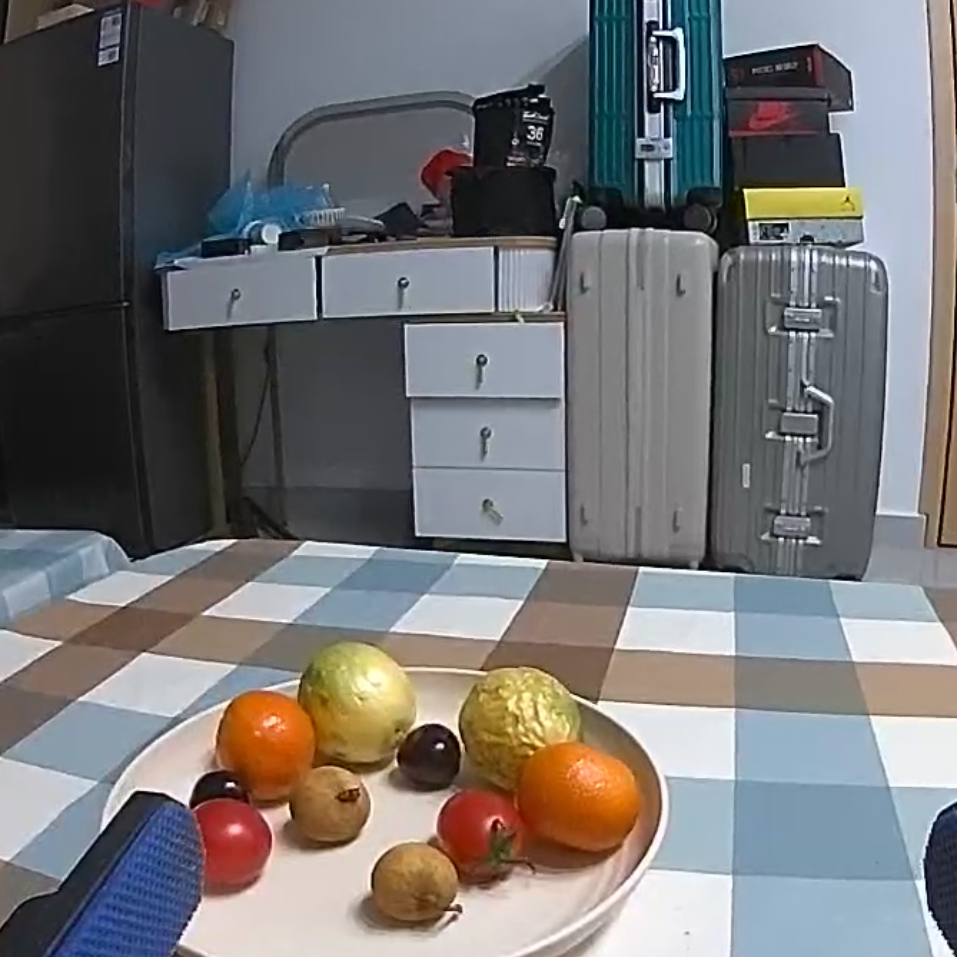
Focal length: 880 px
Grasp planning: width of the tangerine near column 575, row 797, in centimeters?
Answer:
Around 4.3 centimeters, I'd say.
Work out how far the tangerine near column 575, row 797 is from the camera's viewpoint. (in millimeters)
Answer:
It's 283 millimeters away.
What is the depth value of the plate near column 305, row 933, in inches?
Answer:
Estimated at 9.9 inches.
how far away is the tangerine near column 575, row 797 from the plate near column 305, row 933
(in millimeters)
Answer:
My estimate is 99 millimeters.
